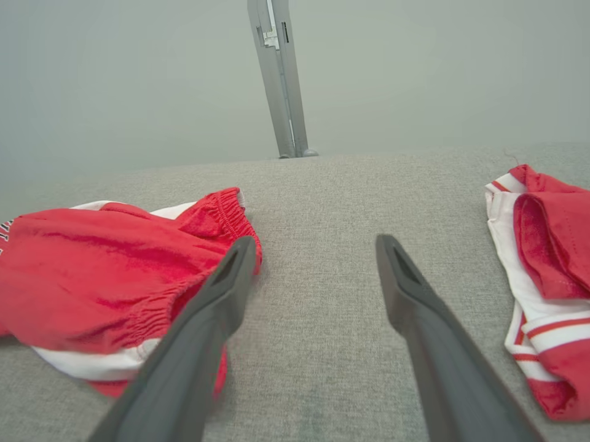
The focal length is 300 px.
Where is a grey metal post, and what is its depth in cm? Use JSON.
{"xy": [279, 80], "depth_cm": 63.4}
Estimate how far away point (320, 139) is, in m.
0.706
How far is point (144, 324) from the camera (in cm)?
16.5
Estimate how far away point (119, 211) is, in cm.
25.3
